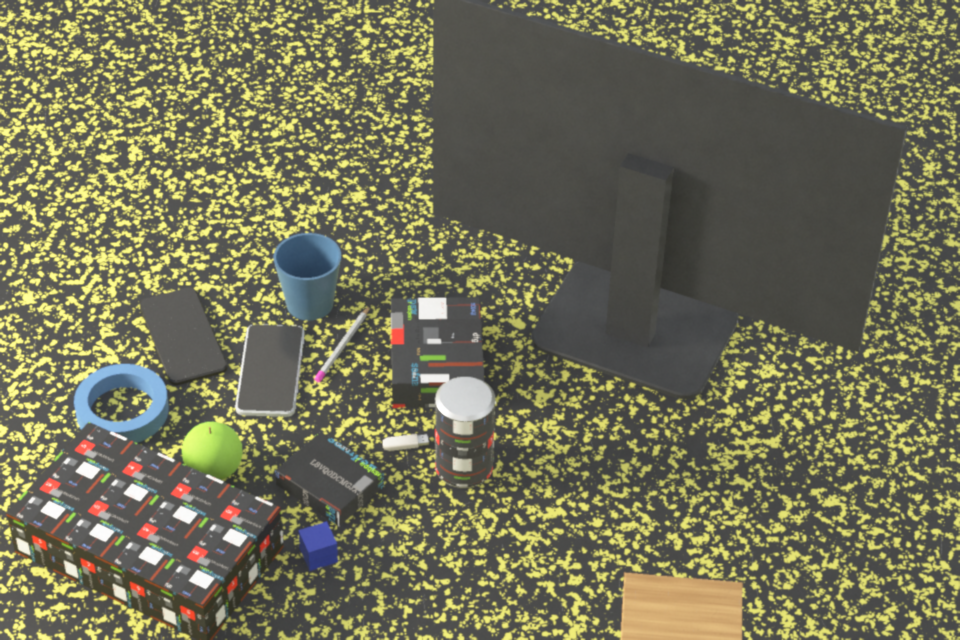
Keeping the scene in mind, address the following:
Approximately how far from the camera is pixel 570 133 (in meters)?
2.41

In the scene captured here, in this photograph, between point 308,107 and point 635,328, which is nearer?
point 635,328

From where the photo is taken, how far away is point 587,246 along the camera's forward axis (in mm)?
2520

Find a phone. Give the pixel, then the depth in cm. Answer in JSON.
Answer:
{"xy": [270, 370], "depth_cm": 251.7}

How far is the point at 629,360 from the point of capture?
2537 millimetres

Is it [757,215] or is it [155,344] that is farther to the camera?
[155,344]

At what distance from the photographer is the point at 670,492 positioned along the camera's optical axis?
2408mm

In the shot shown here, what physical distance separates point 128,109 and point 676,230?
0.83 metres

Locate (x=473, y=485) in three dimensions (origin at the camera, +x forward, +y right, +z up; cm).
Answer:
(240.1, -0.7, -18.7)

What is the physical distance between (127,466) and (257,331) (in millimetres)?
300

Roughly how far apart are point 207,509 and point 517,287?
0.54 m

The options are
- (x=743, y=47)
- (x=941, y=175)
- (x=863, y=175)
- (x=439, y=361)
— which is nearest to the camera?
(x=863, y=175)

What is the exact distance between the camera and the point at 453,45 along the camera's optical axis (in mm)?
2397

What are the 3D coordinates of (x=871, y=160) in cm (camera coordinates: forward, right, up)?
(225.1, 41.6, 16.9)

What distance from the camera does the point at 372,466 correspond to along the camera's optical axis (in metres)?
2.39

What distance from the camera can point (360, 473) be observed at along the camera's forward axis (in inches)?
93.89

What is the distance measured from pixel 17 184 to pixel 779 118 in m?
1.04

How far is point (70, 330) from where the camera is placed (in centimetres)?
256.9
